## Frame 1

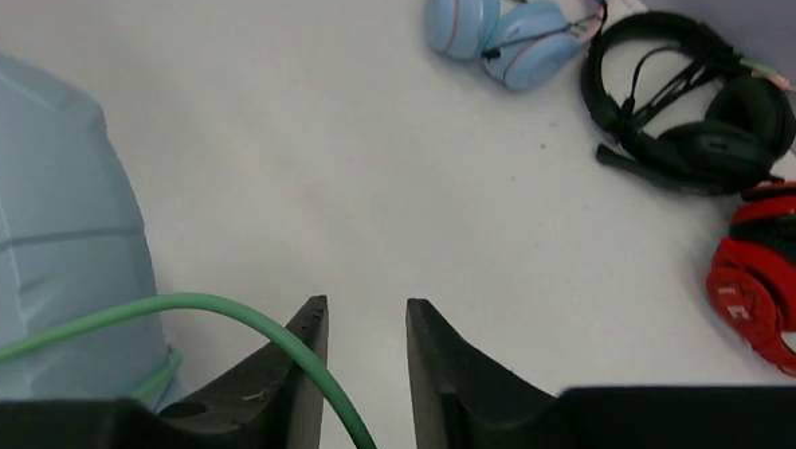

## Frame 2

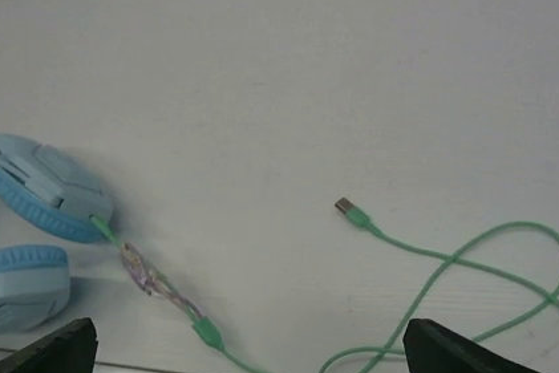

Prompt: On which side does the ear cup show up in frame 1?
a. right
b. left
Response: a

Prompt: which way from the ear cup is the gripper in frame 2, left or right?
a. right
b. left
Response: a

